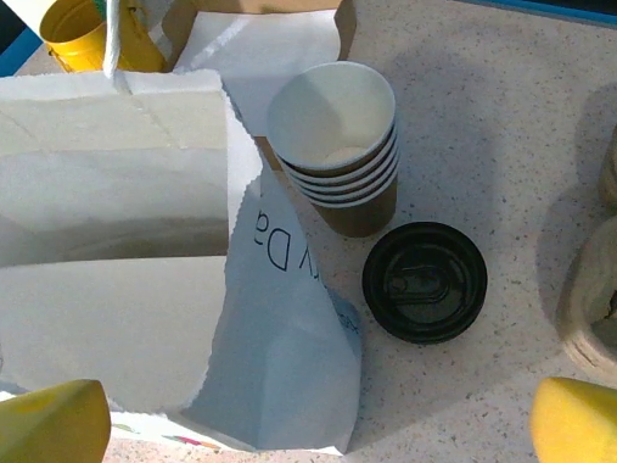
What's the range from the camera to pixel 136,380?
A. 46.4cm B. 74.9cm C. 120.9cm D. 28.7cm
D
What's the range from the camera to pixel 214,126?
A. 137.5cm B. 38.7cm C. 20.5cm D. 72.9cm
C
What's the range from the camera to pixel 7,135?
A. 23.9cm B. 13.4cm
A
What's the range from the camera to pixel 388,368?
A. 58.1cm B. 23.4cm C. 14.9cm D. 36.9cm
D
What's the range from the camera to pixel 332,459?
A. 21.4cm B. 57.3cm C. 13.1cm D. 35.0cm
D
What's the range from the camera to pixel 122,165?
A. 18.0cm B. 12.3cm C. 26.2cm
C
